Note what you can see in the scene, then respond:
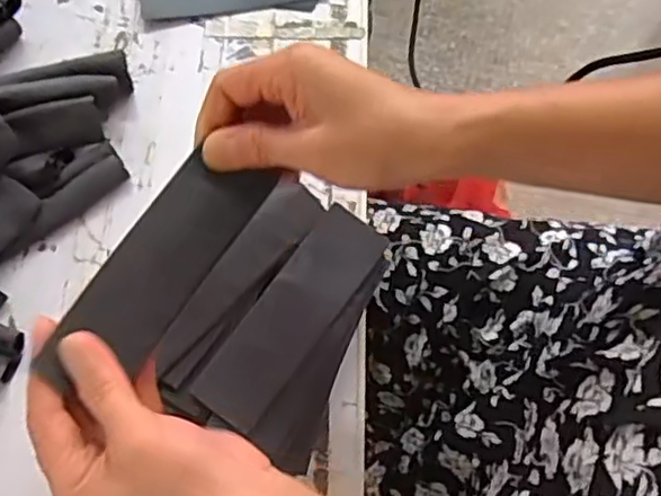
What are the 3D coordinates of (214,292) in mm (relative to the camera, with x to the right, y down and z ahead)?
(-74, 28, 446)

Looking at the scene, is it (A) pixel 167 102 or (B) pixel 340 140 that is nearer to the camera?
(B) pixel 340 140

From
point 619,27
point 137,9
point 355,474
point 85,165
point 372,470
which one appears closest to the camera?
point 355,474

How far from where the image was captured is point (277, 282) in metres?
0.45

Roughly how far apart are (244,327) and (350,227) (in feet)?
0.30

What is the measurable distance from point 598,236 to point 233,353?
1.056ft

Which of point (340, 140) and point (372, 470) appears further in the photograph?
point (372, 470)

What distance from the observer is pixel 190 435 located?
1.031 feet

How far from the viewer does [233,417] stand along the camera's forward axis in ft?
1.42

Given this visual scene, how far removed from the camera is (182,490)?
0.30 m

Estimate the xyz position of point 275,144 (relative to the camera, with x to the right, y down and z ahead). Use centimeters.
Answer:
(-2.7, -5.0, 34.6)

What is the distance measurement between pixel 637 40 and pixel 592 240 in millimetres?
1082

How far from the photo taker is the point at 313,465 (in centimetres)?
46.2

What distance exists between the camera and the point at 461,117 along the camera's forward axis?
1.120 ft

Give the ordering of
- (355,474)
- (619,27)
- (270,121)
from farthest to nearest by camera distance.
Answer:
(619,27) → (355,474) → (270,121)

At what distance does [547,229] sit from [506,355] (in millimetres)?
118

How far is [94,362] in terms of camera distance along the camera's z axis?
0.32 metres

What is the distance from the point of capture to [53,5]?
566 millimetres

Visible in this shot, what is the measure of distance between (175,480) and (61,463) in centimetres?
5.4

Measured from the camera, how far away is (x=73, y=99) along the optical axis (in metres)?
0.50

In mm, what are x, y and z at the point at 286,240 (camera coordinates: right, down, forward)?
(-28, -5, 451)

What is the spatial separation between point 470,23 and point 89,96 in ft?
3.66

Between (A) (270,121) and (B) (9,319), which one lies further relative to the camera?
(B) (9,319)
